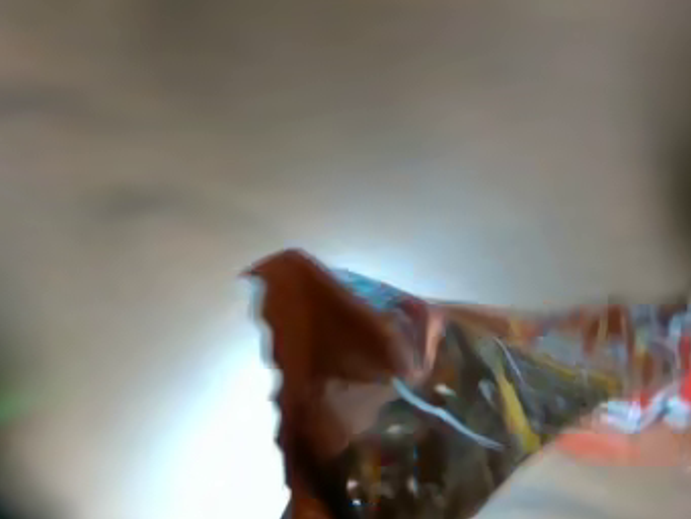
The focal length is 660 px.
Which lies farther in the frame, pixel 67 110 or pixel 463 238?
pixel 67 110

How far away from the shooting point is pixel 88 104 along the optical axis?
0.310m

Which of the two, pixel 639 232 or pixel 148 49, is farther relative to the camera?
pixel 148 49

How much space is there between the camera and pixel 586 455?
9.81 inches

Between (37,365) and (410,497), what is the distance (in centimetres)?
30.2

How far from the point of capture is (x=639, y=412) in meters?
0.241

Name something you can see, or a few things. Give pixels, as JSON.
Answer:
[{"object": "crumpled orange snack packet", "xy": [489, 392]}]

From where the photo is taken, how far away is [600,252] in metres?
0.243

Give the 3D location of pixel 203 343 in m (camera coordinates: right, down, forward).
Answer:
(-0.065, 0.039, 0.300)

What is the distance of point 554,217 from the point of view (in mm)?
247

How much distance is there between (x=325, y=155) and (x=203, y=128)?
59mm

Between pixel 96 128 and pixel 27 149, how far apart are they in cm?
4.3

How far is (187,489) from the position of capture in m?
0.308

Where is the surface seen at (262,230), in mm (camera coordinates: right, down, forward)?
(-36, -13, 286)

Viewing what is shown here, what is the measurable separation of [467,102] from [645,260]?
8.8cm

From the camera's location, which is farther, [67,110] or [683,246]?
[67,110]

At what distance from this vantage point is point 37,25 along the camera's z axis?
31.7cm

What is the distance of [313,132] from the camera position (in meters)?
0.275
